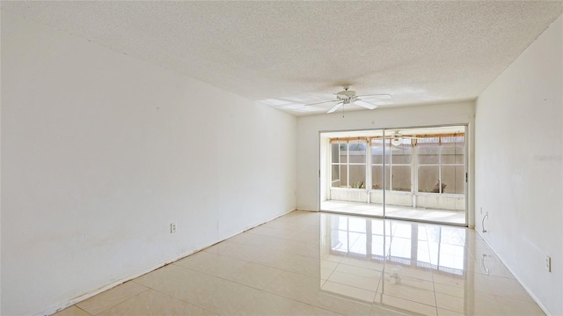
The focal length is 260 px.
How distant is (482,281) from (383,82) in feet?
8.27

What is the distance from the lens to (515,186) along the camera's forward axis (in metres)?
2.76

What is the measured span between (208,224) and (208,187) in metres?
0.52

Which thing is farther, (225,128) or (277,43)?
(225,128)

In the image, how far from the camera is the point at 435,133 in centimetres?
662

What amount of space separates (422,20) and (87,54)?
112 inches

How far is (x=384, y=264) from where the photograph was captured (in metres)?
3.10

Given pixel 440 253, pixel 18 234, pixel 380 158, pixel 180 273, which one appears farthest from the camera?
pixel 380 158

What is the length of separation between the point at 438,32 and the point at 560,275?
205cm

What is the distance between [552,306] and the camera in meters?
2.03

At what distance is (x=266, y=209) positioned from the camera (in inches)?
205

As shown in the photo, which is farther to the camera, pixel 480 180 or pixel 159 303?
pixel 480 180

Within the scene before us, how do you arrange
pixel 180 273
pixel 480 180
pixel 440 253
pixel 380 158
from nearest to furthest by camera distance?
pixel 180 273
pixel 440 253
pixel 480 180
pixel 380 158

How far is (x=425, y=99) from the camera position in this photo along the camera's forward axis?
4523 millimetres

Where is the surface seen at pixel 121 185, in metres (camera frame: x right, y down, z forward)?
(-1.60, 0.27, 2.63)

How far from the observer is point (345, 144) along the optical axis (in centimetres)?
783

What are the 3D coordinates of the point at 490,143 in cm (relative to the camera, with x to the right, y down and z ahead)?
(293, -20, 369)

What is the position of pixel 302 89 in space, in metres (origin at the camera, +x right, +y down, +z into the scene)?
(0.31, -1.02, 3.91)

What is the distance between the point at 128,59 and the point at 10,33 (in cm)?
90

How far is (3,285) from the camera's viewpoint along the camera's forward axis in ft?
6.17

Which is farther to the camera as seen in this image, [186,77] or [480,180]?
[480,180]

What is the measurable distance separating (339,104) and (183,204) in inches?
105

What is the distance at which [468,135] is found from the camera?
4.77m
